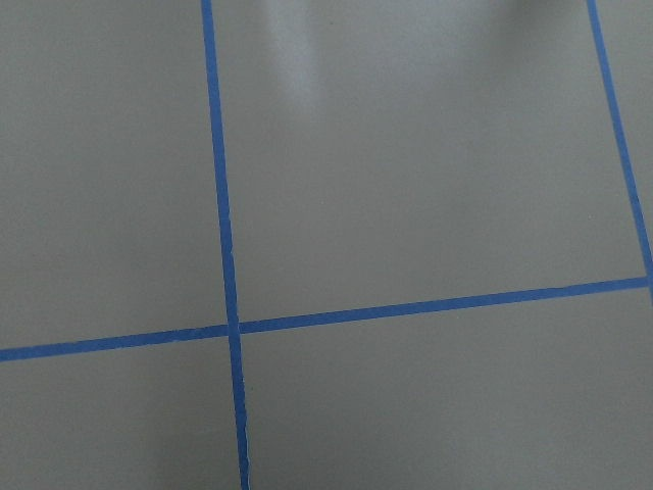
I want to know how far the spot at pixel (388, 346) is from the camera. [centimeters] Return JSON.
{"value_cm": 42.5}
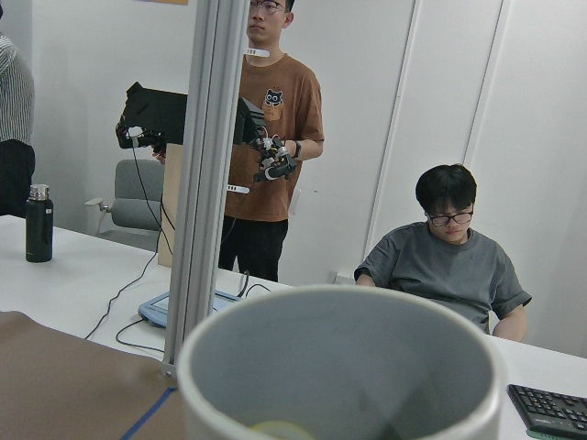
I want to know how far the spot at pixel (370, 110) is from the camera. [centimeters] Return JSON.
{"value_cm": 237.2}
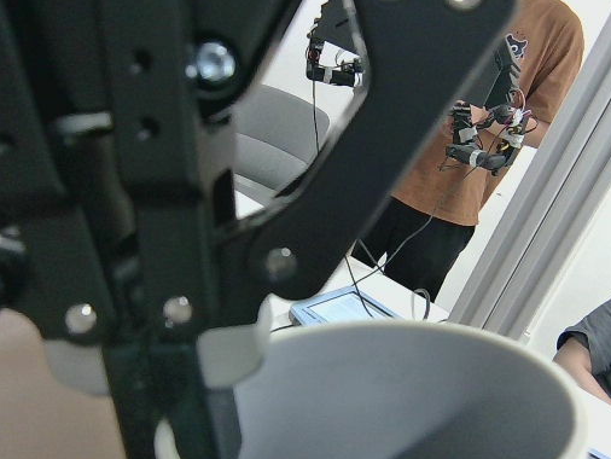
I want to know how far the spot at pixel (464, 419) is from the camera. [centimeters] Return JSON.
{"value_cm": 14.5}
